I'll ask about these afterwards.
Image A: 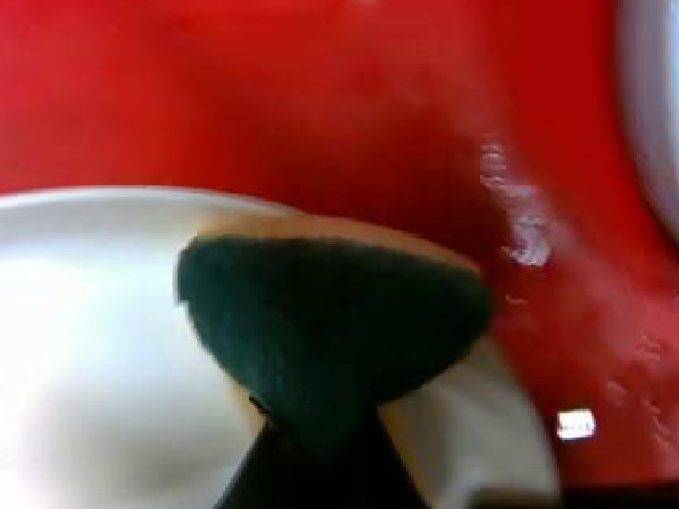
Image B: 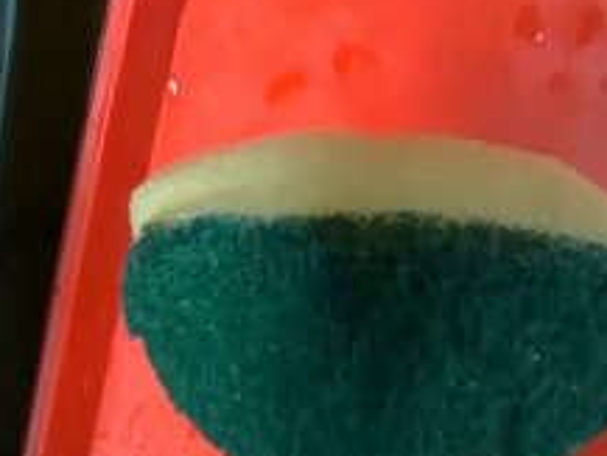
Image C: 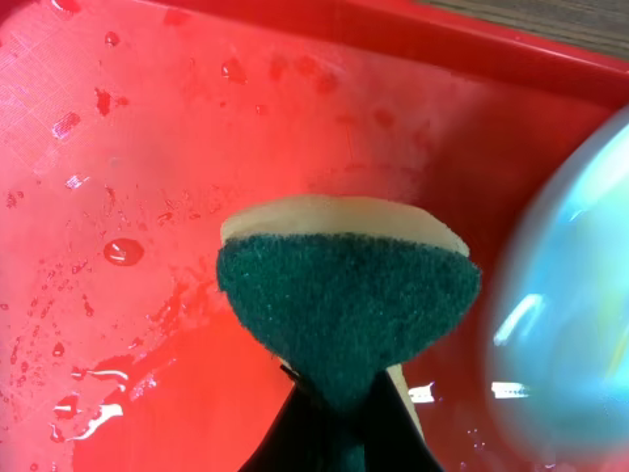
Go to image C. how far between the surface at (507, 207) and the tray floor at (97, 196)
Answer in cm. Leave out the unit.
15.9

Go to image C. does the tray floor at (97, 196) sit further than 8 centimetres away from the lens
Yes

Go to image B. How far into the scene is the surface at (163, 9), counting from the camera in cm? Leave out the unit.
17.7

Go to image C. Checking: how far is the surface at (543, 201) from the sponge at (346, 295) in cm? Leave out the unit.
14.4

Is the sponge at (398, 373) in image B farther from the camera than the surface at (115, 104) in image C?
No

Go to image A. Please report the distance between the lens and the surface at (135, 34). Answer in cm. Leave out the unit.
9.3

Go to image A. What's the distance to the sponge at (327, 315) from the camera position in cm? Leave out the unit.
8.2

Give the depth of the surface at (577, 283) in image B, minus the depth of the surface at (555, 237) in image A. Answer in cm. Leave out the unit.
-6.2

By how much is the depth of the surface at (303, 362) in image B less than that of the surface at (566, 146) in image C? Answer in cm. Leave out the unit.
10.0

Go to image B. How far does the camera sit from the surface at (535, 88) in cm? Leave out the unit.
19.9

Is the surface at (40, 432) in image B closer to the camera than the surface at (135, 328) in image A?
No

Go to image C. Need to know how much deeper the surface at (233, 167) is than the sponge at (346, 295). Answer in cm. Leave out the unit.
7.8

